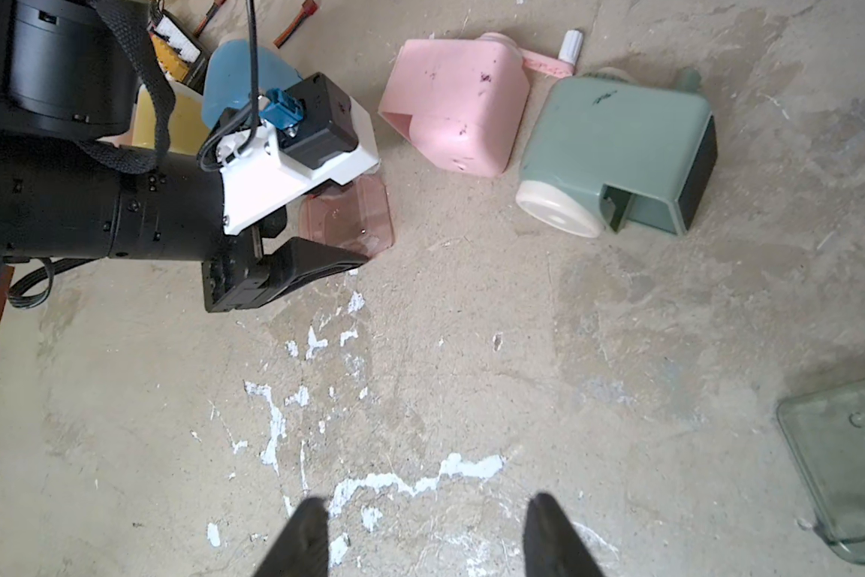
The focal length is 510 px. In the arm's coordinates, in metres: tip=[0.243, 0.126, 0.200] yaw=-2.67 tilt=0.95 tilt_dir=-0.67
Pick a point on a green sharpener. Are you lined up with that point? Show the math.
Green sharpener: at (616, 154)
Going straight down, the gripper lands at: (623, 478)
Offset right in the image: about 0.026 m
Offset up in the image: about 0.130 m
Image right, in the arm's axes = (cos(yaw), sin(yaw)) = (cos(-2.67), sin(-2.67)) = (-0.891, -0.454)
Image up, in the arm's axes = (-sin(yaw), cos(yaw)) = (0.454, -0.891)
Move = offset right * image right + offset up * image up = 0.026 * (-0.891, -0.454) + 0.130 * (0.454, -0.891) = (0.036, -0.128) m
New position = tip + move = (0.243, 0.126) + (0.036, -0.128) = (0.279, -0.002) m
Distance to move = sqrt(0.036^2 + (-0.128)^2) = 0.133 m
Lined up (within 0.02 m)? 0.133 >= 0.02, so no
